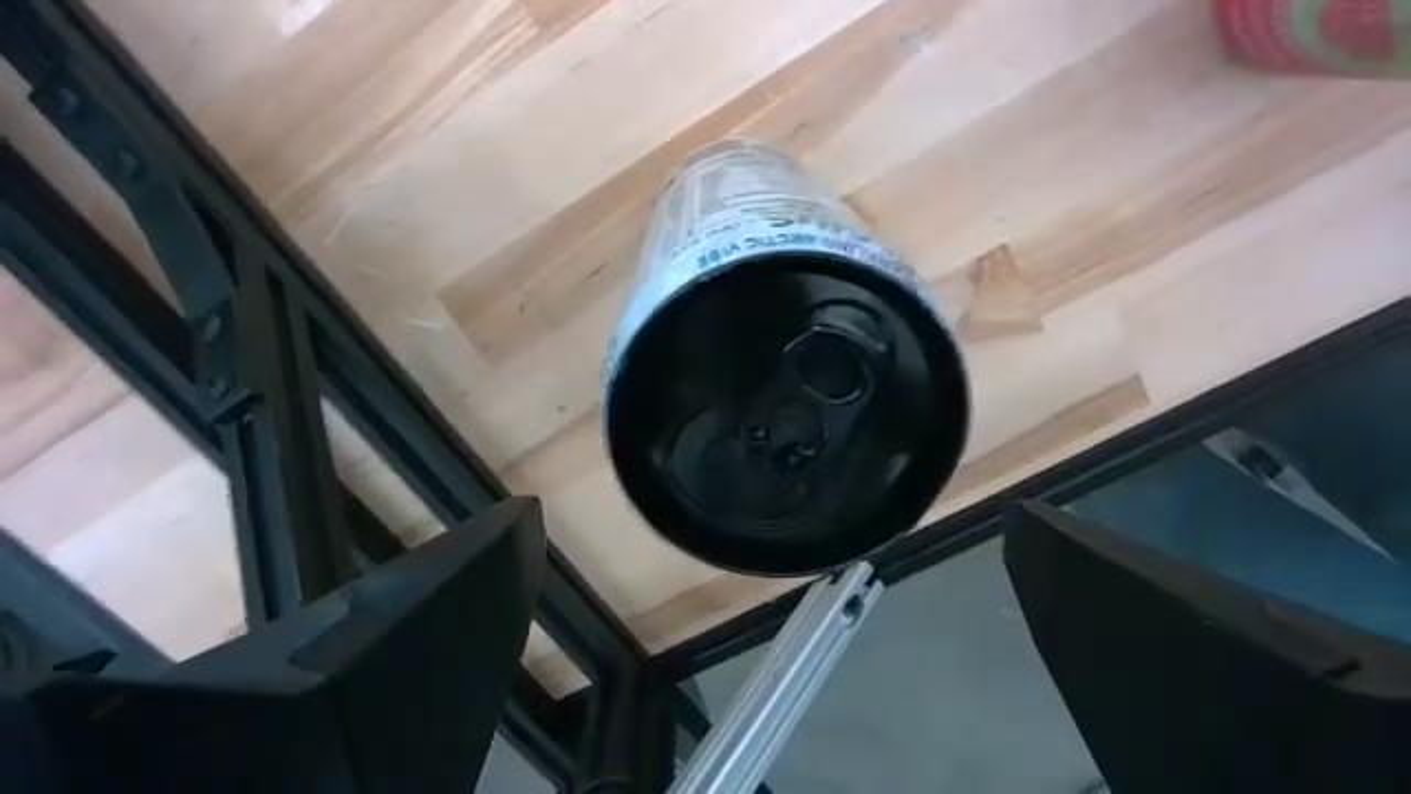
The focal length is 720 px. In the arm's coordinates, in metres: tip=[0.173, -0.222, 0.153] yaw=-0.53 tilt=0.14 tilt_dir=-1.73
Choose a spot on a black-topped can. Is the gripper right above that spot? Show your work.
Black-topped can: at (785, 362)
Spot straight below the gripper: (777, 528)
Error right in the picture ≈ 0.000 m
Error up in the picture ≈ 0.026 m
Picture right, in the arm's axes = (cos(yaw), sin(yaw)) = (cos(-0.53), sin(-0.53)) = (0.863, -0.506)
Picture up, in the arm's axes = (-sin(yaw), cos(yaw)) = (0.506, 0.863)
Move = error right × picture right + error up × picture up = 0.000 × (0.863, -0.506) + 0.026 × (0.506, 0.863) = (0.013, 0.022) m
Target = tip + move = (0.173, -0.222) + (0.013, 0.022) = (0.186, -0.200) m
Distance to move = √(0.013² + 0.022²) = 0.026 m
Lined up (within 0.02 m)? 0.026 ≥ 0.02, so no
